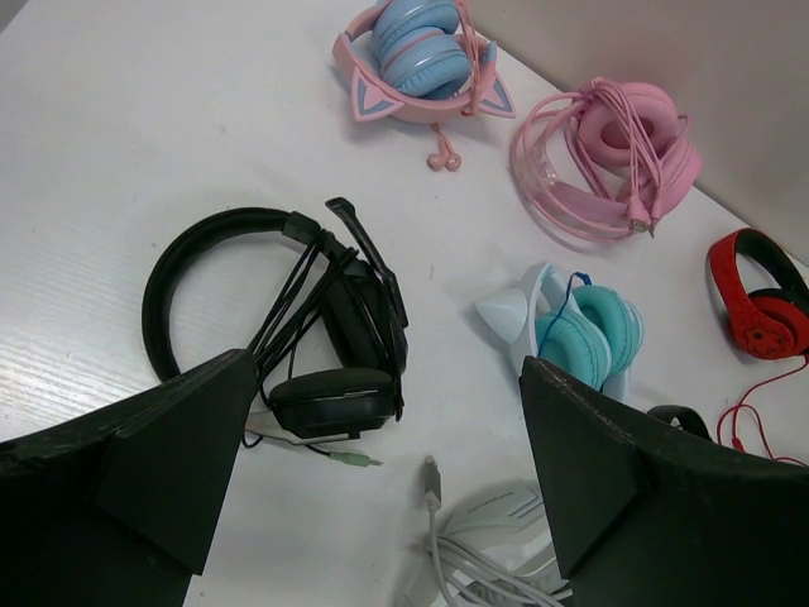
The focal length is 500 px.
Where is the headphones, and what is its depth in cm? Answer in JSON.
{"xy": [616, 125], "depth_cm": 55.0}
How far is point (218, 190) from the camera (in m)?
0.390
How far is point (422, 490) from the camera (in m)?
0.406
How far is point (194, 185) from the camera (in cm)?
38.2
